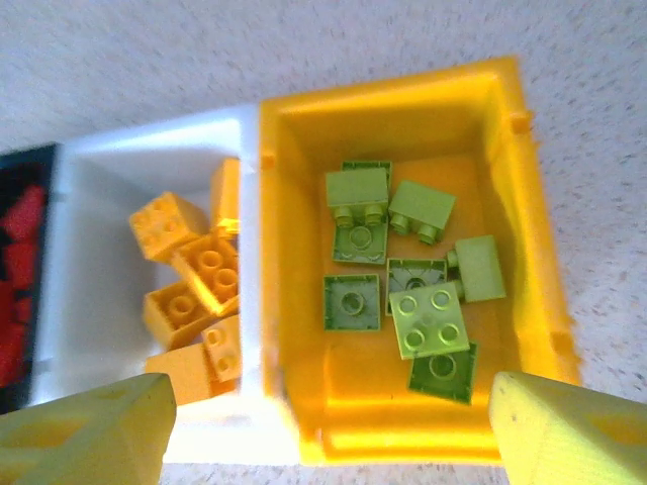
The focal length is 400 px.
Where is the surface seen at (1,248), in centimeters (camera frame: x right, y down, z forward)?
(-22.0, 0.1, 26.6)

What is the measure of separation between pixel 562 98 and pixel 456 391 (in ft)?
0.610

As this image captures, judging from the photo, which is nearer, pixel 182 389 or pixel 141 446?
pixel 141 446

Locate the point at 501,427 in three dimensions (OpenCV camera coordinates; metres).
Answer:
(0.040, 0.041, 0.088)

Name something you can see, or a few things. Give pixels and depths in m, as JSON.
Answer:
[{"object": "yellow bin", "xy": [404, 101], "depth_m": 0.186}]

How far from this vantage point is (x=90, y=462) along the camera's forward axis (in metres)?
0.063

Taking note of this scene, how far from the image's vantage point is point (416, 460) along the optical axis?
185mm

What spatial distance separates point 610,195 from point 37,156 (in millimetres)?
326

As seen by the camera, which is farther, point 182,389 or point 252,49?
point 252,49

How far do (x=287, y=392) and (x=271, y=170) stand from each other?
0.099m

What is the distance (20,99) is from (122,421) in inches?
15.71

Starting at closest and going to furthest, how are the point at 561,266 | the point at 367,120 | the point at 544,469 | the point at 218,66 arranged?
the point at 544,469
the point at 367,120
the point at 561,266
the point at 218,66

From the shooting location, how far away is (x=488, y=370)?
0.214m

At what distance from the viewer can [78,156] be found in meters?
0.217

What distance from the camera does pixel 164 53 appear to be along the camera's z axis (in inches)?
12.64

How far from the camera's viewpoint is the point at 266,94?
0.290m

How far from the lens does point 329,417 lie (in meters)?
0.207

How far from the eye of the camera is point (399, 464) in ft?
0.718
